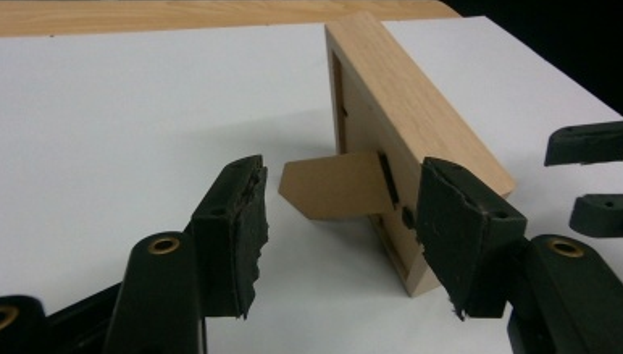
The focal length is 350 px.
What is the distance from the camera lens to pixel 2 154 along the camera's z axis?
213 millimetres

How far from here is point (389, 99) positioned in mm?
151

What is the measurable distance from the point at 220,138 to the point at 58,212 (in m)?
0.112

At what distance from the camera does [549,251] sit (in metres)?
0.066

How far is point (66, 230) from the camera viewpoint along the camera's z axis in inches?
7.65

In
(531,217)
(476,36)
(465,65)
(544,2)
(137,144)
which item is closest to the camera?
(137,144)

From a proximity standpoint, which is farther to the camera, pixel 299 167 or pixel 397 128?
pixel 299 167

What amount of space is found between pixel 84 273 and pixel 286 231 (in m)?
0.114

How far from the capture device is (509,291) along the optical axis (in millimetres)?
75

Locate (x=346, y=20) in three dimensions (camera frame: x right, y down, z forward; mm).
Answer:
(18, -83, 185)

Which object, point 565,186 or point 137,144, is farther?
point 565,186

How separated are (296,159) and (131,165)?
11.5 centimetres

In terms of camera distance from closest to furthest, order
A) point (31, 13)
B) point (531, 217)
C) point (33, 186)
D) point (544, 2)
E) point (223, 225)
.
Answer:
point (223, 225), point (33, 186), point (531, 217), point (31, 13), point (544, 2)

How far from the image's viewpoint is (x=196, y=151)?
0.828 feet

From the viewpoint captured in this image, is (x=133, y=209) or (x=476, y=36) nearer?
(x=133, y=209)

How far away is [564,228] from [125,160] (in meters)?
0.350

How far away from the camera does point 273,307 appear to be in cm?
19.6

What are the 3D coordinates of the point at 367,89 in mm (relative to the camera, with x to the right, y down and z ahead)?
(25, -40, 158)

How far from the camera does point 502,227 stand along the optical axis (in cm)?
7.1

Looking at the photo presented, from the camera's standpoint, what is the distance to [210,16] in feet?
1.335

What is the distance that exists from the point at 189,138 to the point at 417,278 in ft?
0.600

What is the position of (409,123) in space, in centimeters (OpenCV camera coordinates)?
(4.0, -2.2, 14.3)

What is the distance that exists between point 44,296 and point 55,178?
75 millimetres
